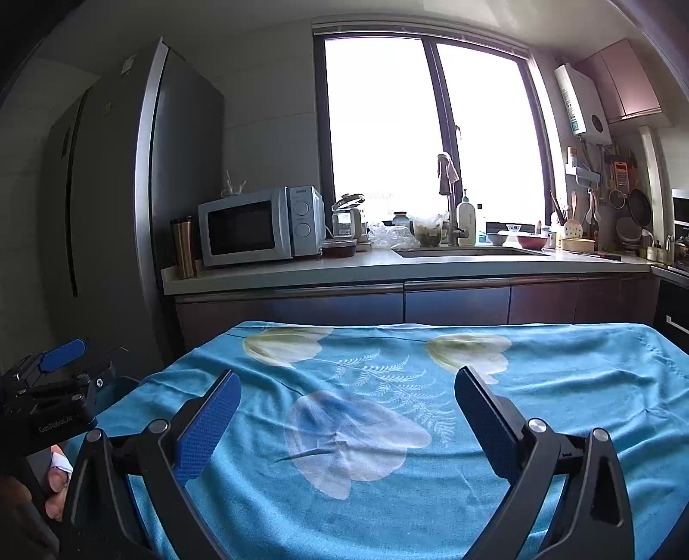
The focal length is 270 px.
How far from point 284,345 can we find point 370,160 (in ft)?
3.842

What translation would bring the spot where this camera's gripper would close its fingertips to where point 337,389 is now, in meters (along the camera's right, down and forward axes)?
(-0.013, 0.075, 0.183)

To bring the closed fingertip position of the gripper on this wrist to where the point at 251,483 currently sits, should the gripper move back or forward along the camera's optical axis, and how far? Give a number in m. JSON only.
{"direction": "forward", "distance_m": 0.042}

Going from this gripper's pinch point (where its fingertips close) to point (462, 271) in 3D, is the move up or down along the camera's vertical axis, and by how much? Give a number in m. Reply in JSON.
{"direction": "up", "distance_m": 0.112}

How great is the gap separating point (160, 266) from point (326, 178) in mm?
898

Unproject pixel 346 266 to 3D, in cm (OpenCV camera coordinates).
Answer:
(-0.1, -8.5, 70.6)

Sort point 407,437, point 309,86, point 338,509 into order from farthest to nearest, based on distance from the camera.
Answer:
point 309,86 → point 407,437 → point 338,509

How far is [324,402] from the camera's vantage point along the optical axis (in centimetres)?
28.6

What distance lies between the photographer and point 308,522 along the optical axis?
0.138 metres

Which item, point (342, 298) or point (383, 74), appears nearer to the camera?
point (342, 298)

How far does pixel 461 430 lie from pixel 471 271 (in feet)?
1.839

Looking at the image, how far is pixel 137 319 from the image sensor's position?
2.177ft

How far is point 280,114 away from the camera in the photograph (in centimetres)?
108.0

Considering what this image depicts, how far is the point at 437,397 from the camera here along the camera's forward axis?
0.908 ft

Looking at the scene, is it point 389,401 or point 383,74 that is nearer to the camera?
point 389,401

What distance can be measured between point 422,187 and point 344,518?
1.417 metres

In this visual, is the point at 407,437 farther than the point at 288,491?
Yes

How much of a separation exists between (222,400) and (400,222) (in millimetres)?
1217

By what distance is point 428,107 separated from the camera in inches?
45.22

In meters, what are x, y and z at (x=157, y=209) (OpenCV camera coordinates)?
(-0.638, -0.300, 0.687)

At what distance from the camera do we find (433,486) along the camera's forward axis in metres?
0.162

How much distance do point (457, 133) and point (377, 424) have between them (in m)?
1.534

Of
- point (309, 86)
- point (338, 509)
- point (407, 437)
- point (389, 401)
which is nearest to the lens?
point (338, 509)

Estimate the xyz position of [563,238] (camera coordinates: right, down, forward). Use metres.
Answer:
(1.149, -0.320, 1.032)

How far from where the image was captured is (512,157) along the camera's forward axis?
1.199 meters

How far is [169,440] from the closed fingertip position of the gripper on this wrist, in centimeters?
9.0

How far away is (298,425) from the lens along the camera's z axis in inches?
9.79
